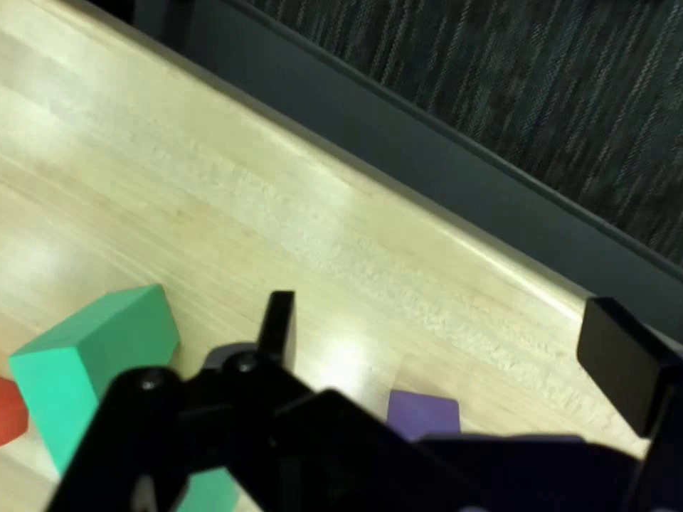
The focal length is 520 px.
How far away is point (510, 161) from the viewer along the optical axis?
1.238 metres

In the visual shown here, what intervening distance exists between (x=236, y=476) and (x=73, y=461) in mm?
38

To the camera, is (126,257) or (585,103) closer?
(126,257)

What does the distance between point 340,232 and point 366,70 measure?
1.060 m

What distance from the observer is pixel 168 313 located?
29.5 centimetres

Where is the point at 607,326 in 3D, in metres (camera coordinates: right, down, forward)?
(0.073, 0.020, 0.143)

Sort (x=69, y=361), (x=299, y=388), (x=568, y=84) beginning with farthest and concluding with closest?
(x=568, y=84) > (x=69, y=361) > (x=299, y=388)

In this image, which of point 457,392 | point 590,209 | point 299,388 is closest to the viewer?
point 299,388

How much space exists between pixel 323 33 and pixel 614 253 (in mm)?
875

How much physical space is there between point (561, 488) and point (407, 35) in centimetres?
124.1

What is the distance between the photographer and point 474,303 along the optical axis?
268mm

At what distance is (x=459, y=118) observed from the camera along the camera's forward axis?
1.230 m

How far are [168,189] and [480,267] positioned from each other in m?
0.167

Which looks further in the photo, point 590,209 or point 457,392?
point 590,209

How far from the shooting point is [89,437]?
8.9 cm

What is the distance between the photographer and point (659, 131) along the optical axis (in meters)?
1.165

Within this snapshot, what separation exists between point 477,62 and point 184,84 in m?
1.064

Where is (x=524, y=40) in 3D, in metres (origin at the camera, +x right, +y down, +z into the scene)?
(0.405, -0.478, 1.152)

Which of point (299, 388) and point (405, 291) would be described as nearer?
point (299, 388)

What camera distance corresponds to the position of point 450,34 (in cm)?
117.5

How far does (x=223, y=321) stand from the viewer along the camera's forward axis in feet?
0.971

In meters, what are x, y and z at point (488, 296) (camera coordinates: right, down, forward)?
(0.075, 0.021, 0.265)

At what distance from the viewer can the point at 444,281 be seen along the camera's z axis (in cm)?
26.7
